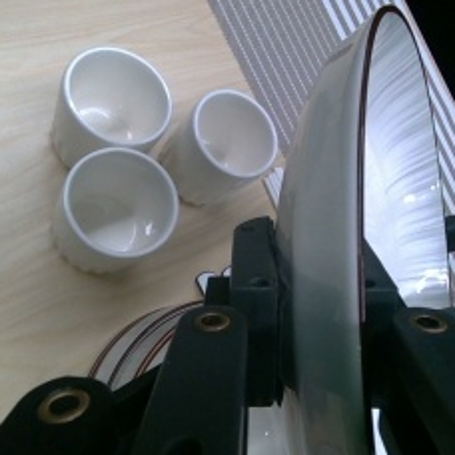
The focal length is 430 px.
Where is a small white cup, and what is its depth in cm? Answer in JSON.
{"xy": [114, 100], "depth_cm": 29.0}
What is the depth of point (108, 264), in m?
0.250
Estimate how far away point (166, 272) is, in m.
0.308
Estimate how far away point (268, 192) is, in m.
0.371
